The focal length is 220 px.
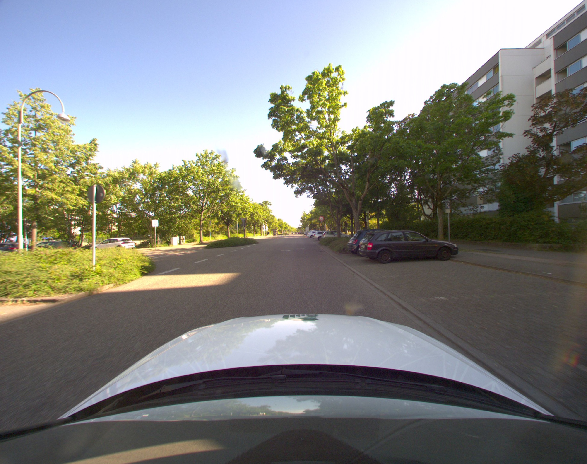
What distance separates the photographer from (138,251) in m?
9.27

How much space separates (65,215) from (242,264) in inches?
1223

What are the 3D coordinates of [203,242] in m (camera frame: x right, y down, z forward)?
(-12.09, 1.52, 28.28)

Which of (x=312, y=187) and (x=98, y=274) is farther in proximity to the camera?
(x=312, y=187)

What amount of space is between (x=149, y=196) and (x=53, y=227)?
11.5 m

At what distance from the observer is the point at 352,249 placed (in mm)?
12410

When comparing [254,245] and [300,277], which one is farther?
[254,245]

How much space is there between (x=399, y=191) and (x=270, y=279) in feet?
85.8

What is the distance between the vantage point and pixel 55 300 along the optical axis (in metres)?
5.11

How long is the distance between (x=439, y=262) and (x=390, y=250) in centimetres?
189

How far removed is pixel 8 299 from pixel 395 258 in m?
11.9

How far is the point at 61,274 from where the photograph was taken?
19.1ft

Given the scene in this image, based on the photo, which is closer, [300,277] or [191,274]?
[300,277]

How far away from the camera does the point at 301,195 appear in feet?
83.1

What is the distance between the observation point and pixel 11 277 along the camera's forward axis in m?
5.49

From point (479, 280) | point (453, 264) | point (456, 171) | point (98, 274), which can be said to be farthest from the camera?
point (456, 171)

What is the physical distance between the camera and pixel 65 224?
84.3ft

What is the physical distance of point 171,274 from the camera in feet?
27.3

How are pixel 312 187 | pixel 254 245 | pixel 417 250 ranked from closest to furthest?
pixel 417 250 → pixel 312 187 → pixel 254 245

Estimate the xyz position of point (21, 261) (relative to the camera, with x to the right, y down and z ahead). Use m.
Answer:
(-8.40, 0.92, 6.68)

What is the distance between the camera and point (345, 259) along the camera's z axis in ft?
37.2

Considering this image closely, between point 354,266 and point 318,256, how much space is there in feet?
14.7

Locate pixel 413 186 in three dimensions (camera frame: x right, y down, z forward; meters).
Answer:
(12.15, -4.59, 23.11)
